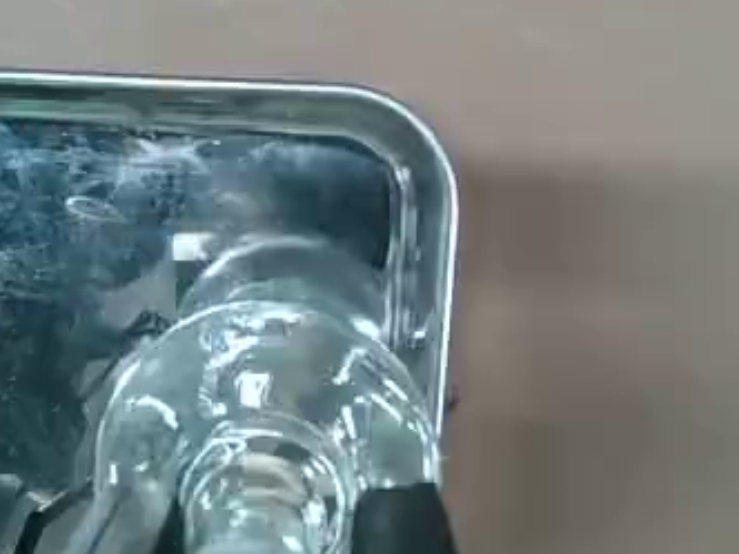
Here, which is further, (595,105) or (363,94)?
(595,105)

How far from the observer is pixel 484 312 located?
0.229m

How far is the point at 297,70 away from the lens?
21.6 cm

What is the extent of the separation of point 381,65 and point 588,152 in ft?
0.188

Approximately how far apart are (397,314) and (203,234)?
5.5 cm

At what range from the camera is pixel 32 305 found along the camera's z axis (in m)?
0.226

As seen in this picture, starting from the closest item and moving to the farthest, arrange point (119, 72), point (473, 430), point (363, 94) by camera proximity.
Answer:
point (363, 94), point (119, 72), point (473, 430)

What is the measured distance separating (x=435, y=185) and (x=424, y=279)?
26 millimetres

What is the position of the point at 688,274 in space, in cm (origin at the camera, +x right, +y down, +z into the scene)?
(8.3, -0.1, 22.9)

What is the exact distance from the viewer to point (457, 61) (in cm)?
21.6

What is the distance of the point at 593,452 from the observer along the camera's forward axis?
9.37 inches

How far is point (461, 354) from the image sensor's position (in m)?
0.231

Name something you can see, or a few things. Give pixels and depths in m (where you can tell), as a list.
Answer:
- clear glass burner (252, 399)
- shiny steel tray (30, 81): 0.195 m

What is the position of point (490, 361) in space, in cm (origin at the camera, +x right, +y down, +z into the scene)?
(3.2, 2.2, 23.2)

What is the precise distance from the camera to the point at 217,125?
0.710ft

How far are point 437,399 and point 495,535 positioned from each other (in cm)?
4.9

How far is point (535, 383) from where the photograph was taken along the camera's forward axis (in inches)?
9.20

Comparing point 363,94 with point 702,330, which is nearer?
point 363,94
